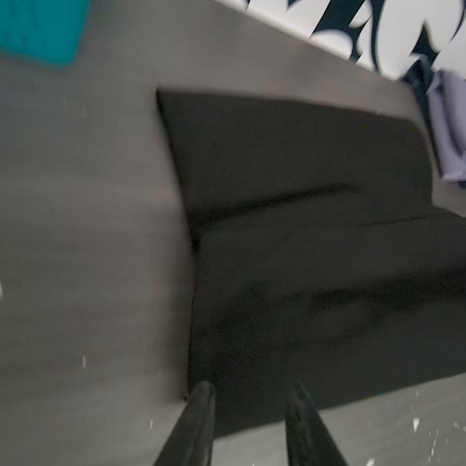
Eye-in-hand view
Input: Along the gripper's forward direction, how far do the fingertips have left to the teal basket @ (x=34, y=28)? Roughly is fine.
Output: 18 cm.
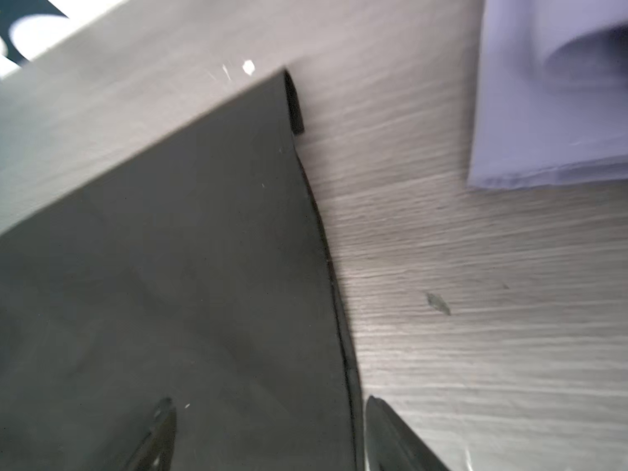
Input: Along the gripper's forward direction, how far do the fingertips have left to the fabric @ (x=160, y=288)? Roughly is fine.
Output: 11 cm.
